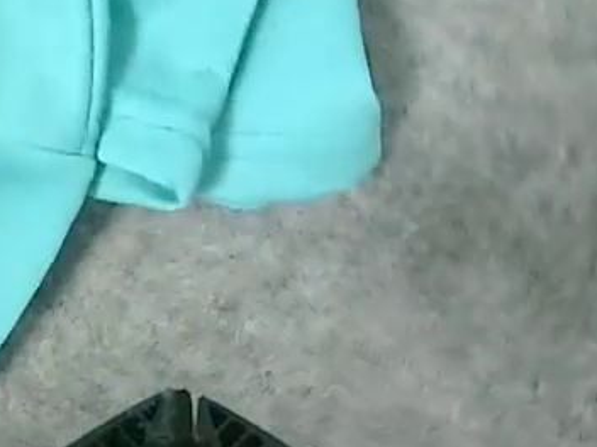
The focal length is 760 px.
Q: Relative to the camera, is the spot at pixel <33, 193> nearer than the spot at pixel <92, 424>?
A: yes
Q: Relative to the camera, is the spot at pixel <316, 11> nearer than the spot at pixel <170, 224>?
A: yes
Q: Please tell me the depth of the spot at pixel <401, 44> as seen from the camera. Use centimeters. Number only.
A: 20.6
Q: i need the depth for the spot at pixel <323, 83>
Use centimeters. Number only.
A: 18.2
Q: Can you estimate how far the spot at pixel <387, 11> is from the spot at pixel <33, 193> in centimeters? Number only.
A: 10.1
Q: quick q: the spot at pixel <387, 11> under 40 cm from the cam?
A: yes
